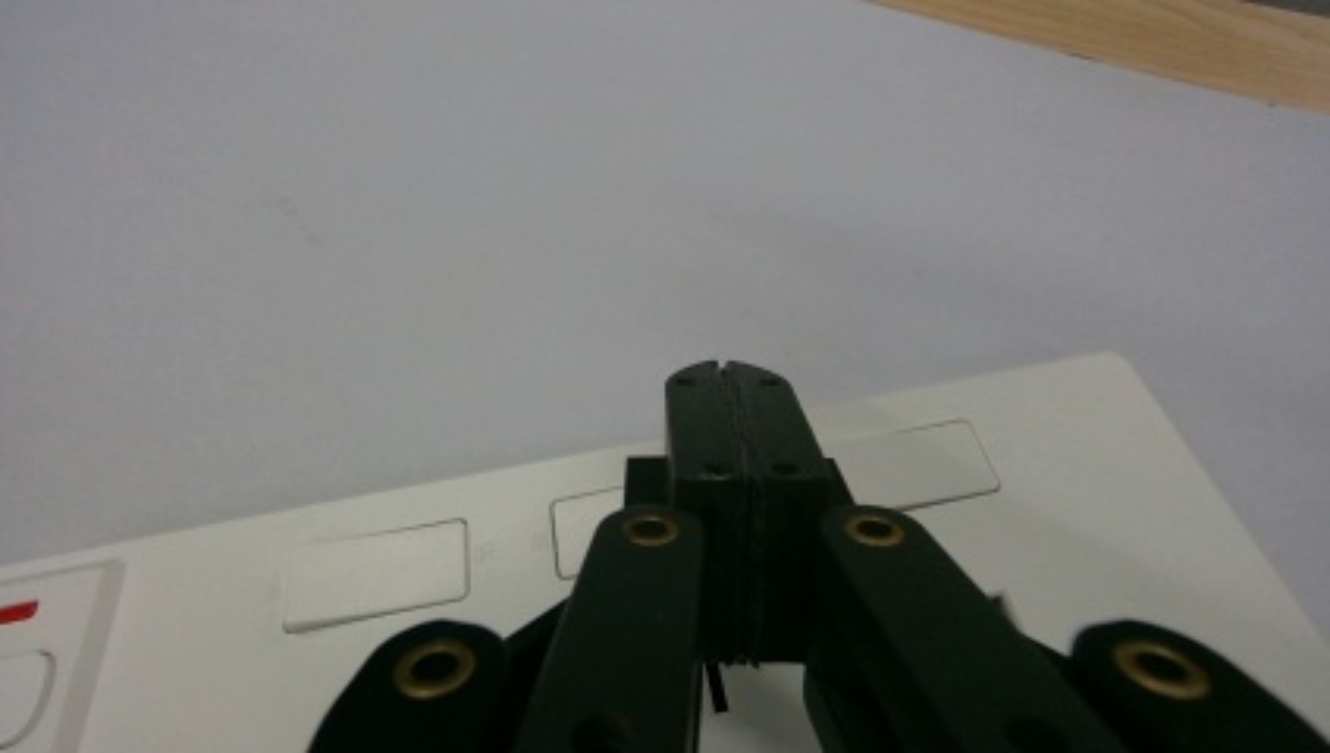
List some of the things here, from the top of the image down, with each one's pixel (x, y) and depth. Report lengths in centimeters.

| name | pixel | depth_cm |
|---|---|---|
| white plastic panel | [945, 462] | 11.4 |
| white plastic panel | [575, 519] | 11.3 |
| white plastic panel | [330, 582] | 11.0 |

